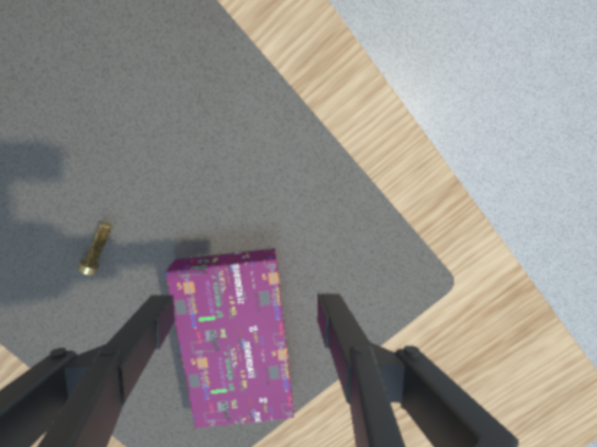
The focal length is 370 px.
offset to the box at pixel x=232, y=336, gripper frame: left: 1.8 cm; down: 7.6 cm; forward: 11.7 cm
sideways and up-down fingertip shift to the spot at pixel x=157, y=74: left: 7.2 cm; up: 12.5 cm
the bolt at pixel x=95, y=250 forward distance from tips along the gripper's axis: 13.4 cm
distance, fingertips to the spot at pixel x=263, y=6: 22.2 cm
